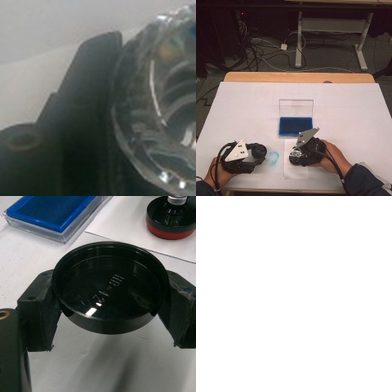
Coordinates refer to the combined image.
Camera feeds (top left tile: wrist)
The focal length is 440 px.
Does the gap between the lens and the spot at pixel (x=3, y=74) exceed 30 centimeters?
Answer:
nope
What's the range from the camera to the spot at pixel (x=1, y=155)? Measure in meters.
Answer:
around 0.072 meters
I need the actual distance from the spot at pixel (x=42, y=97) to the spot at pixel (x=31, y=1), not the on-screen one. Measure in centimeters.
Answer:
around 3.6 centimeters
